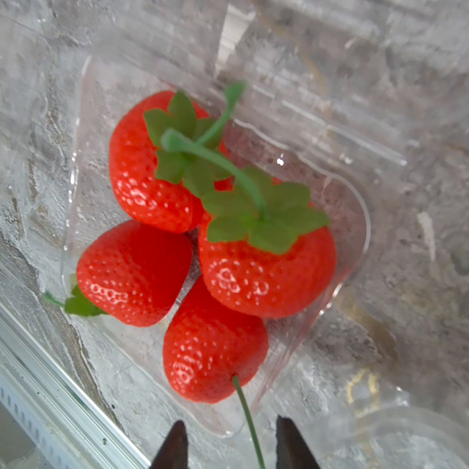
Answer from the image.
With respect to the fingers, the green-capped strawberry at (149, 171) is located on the left.
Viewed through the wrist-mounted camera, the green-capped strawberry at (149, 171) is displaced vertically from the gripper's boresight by 7 cm up.
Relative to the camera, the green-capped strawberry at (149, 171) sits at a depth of 8 cm.
